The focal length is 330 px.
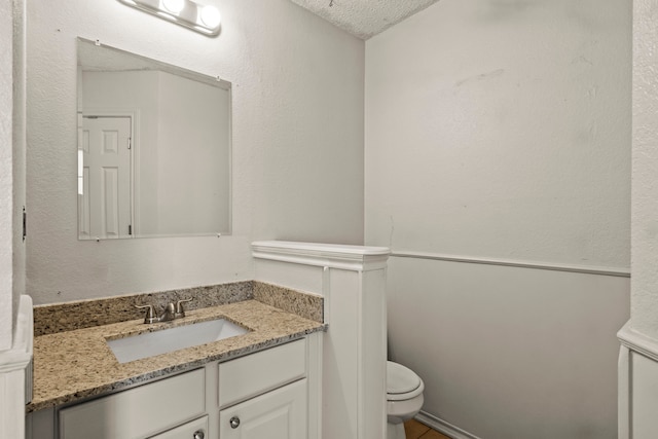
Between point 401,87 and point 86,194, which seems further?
point 401,87

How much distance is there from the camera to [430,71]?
199cm

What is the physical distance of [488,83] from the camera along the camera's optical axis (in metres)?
1.75

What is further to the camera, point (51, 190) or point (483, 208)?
point (483, 208)

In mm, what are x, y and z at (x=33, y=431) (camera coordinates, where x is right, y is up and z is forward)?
(-703, -504, 793)

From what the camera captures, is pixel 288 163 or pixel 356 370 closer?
pixel 356 370

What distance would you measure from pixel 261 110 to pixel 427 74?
40.1 inches

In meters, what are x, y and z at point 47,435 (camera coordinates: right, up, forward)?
(-0.69, -0.53, 0.82)

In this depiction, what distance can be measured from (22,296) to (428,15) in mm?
2282

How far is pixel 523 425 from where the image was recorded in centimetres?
164

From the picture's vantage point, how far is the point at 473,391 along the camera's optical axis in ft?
5.92

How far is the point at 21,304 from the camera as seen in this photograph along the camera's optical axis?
71cm

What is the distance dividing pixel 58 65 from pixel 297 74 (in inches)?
44.6

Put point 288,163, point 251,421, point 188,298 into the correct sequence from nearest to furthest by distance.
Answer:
point 251,421 → point 188,298 → point 288,163

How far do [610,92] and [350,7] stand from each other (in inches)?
56.0

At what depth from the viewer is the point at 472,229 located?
1816 millimetres

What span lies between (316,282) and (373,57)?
5.58 feet

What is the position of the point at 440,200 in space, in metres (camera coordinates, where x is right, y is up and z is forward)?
(0.65, 0.11, 1.95)

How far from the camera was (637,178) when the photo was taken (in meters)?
0.73

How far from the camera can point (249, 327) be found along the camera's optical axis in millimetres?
1312

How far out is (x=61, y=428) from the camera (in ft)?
2.71

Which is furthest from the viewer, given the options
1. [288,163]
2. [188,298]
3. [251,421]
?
[288,163]

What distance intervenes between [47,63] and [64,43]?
100 mm
